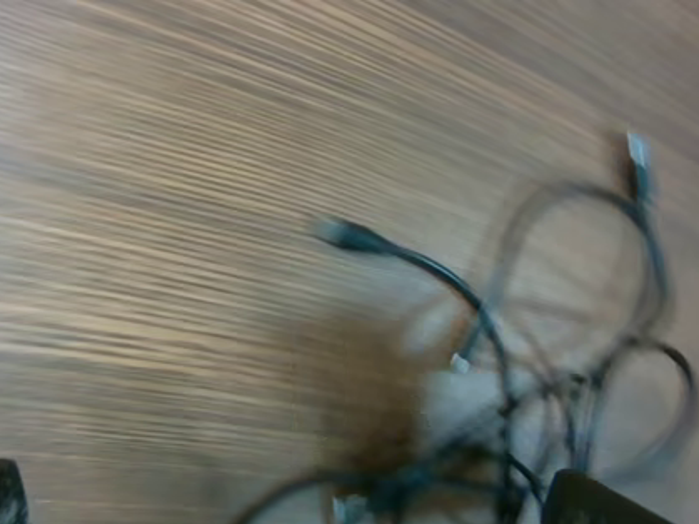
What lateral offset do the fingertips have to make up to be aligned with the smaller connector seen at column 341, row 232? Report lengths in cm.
Right: 1.9 cm.
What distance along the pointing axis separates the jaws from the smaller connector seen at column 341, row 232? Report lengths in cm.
12.5 cm.
